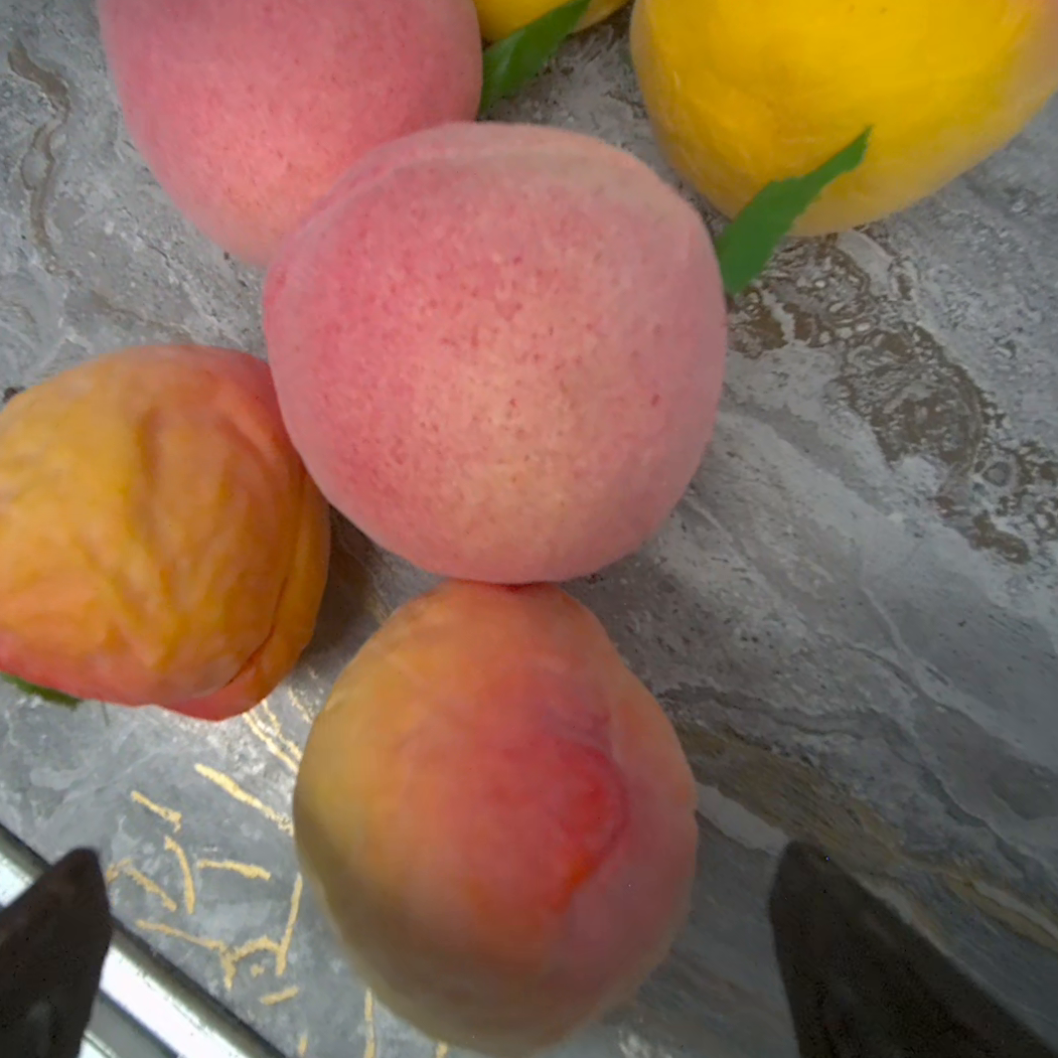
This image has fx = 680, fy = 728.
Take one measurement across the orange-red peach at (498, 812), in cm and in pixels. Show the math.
True span ≈ 5.9 cm
Edge pixels: (335, 930), (654, 701)
Apparent span = √((654 − 335)² + (930 − 701)²) = 393 px
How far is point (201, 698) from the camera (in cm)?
13.1
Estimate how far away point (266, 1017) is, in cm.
15.5
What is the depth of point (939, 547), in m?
0.154
